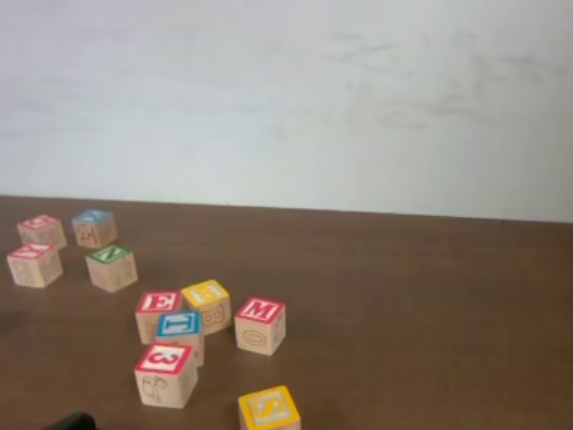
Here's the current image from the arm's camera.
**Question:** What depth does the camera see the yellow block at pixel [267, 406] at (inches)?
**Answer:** 11.3 in

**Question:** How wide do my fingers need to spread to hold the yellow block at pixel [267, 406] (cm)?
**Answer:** 3.0 cm

